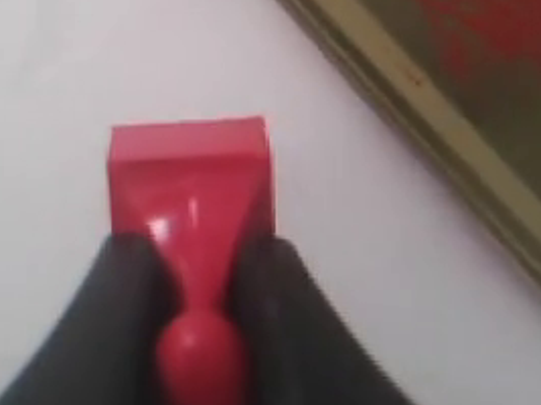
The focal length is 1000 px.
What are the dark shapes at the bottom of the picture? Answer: Gripper fingers
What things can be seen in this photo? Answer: A glossy red object with a rounded end, two dark gripper fingers, a pale surface, and part of a brownish item with a tan edge and red markings.
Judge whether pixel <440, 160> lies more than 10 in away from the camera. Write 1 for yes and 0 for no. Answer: 0
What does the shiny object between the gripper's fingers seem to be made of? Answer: It seems to be made of smooth, glossy plastic.
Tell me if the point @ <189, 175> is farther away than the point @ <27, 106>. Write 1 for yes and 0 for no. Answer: 0
